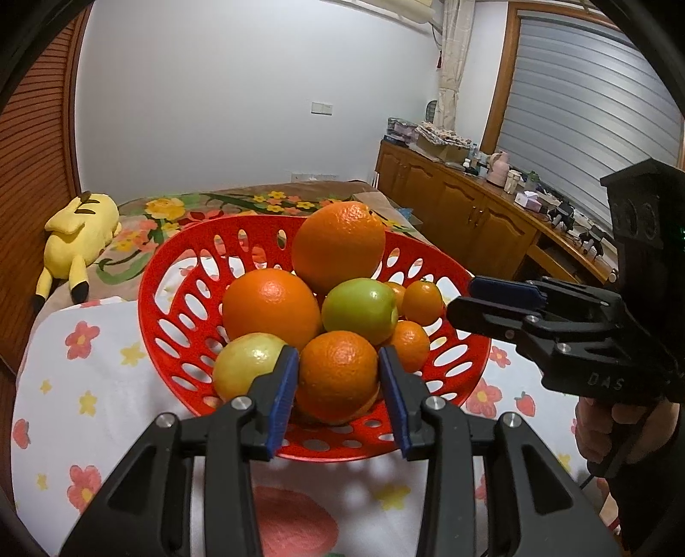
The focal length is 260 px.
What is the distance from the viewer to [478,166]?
62.04 inches

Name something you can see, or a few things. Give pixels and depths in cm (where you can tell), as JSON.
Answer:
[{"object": "big orange", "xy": [338, 244], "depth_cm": 20.5}, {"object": "wooden sideboard", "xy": [463, 214], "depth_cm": 148.9}, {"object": "small mandarin", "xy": [422, 301], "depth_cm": 20.4}, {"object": "green apple", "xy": [358, 309], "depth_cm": 16.9}, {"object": "red slotted basket", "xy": [171, 274]}, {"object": "yellow plush toy", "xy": [79, 227]}]

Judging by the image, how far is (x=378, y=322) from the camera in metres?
0.170

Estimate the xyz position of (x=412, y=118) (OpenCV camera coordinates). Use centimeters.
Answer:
(67.6, -154.2, 202.8)

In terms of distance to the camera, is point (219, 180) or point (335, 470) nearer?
point (335, 470)

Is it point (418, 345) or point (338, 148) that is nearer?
point (418, 345)

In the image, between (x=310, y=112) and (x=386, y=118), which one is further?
(x=386, y=118)

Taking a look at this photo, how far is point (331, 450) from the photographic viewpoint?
112mm

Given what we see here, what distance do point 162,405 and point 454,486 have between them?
22.4 cm

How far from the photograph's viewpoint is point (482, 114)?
149.8 cm

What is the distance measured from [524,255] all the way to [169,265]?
1.485m

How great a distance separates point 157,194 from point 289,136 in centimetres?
112.7

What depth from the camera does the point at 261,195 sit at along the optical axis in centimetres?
120.0

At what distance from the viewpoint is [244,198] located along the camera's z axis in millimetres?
1148

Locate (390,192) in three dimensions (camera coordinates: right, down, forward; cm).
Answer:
(43.7, -78.6, 212.0)

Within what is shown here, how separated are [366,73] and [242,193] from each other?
1494 mm

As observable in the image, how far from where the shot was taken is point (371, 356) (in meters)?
0.118

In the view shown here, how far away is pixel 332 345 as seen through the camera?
116 millimetres
